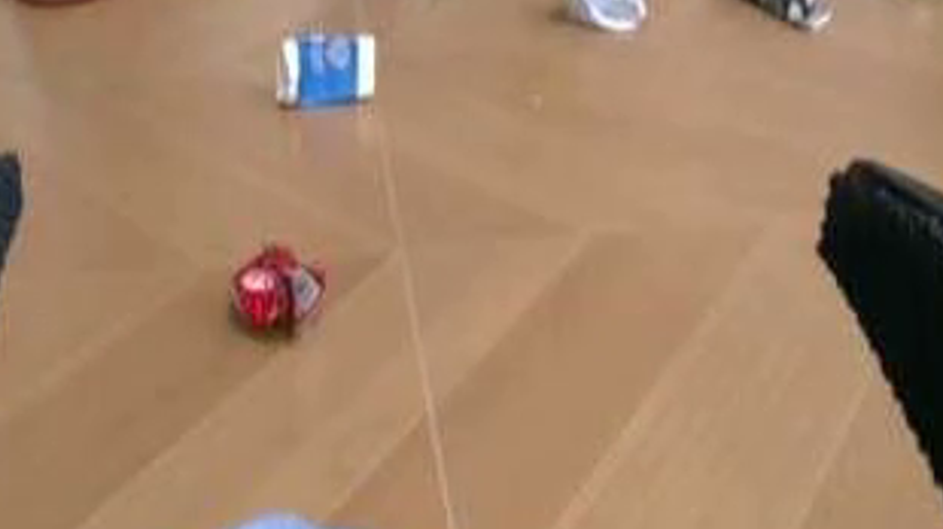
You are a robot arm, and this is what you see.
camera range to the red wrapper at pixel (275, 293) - 0.913 metres
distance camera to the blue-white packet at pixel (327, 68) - 1.253 metres
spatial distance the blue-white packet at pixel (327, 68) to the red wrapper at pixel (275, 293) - 0.389 metres
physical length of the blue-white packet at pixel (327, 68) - 0.120 metres
